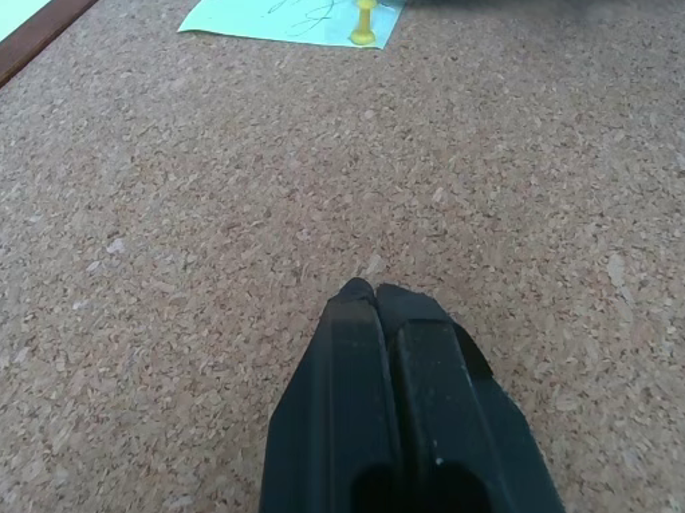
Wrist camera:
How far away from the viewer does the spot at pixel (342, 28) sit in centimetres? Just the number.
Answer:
17.6
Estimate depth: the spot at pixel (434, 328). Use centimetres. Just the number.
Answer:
8.1
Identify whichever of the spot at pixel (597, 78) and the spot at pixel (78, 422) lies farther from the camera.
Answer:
spot at pixel (597, 78)
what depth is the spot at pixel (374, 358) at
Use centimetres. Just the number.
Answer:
7.5
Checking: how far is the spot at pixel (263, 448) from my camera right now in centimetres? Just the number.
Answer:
9.1
